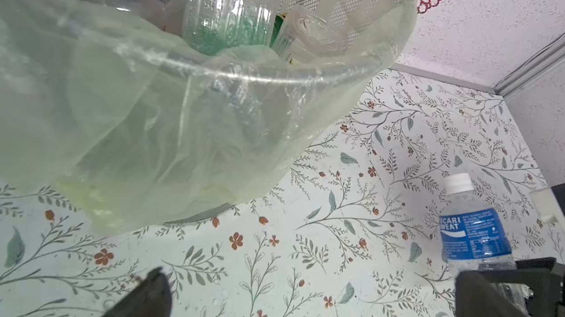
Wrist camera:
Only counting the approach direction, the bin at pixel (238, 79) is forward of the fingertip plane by 0.045 metres.
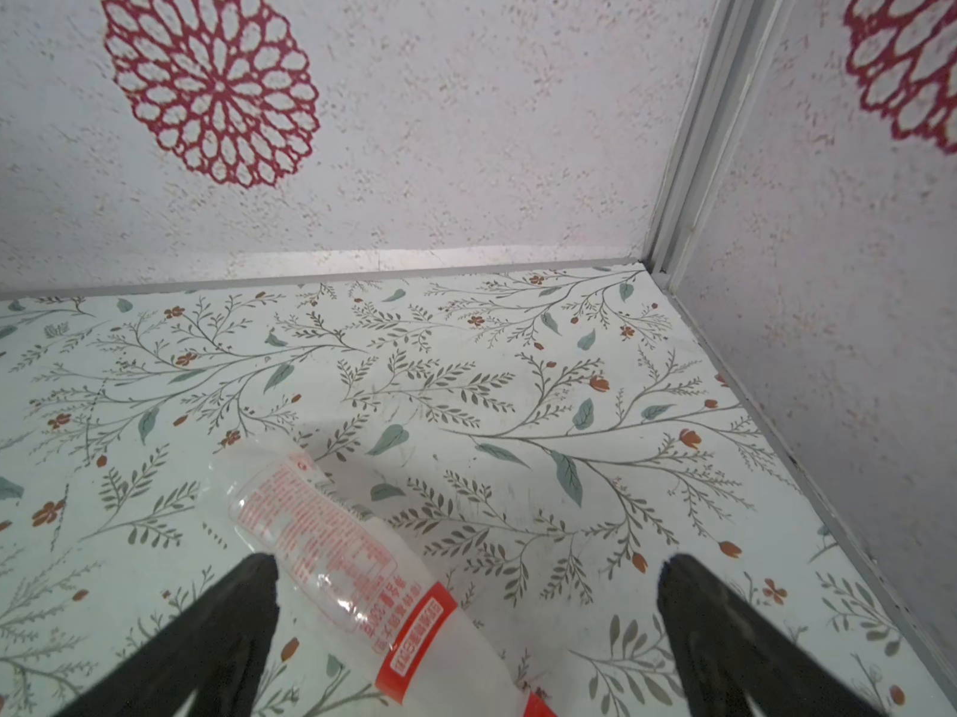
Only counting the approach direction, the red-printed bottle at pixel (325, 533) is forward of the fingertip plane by 0.074 metres.
